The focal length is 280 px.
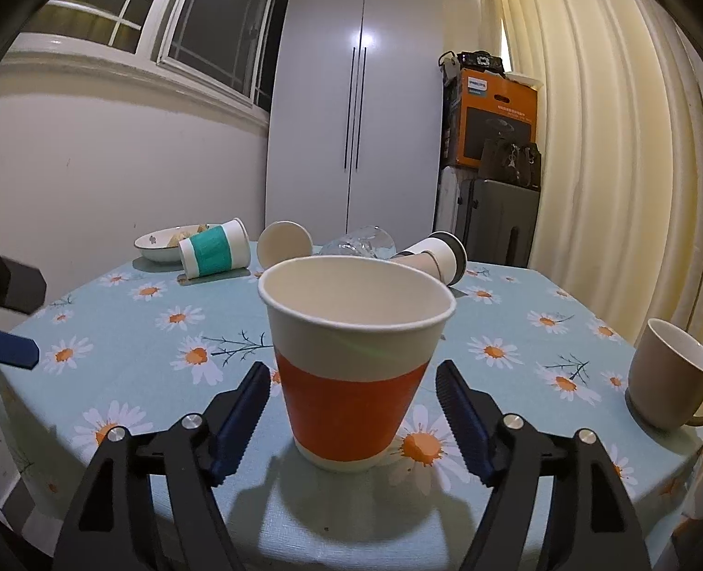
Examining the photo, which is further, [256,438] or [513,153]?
[513,153]

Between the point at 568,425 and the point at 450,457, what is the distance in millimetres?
100

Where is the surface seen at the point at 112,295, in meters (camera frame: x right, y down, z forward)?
(-0.317, 0.010, 0.274)

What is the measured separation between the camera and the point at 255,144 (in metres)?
1.399

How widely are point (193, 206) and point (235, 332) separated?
0.966 m

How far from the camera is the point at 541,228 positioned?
3.293ft

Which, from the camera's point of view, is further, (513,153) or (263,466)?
(513,153)

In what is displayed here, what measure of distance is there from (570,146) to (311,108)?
1.368 meters

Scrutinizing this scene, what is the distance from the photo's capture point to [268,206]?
5.339 ft

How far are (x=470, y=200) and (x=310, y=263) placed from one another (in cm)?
121.4

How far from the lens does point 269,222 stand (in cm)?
166.0

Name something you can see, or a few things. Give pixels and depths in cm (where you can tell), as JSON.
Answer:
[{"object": "orange-and-white paper cup", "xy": [354, 376], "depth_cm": 8.7}, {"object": "daisy tablecloth", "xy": [125, 321], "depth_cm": 22.5}, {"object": "curtain", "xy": [607, 151]}, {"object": "beige mug", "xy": [671, 381]}, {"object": "white wardrobe", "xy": [354, 128], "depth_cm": 143.4}]

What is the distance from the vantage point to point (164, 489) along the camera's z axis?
0.087 metres

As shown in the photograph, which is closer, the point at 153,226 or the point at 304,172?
the point at 153,226

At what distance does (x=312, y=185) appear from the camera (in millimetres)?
1569

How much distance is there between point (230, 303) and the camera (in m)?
0.289

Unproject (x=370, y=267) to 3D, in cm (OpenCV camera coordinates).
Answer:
(0.9, -0.9, 13.8)

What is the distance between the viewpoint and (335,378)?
8.9cm
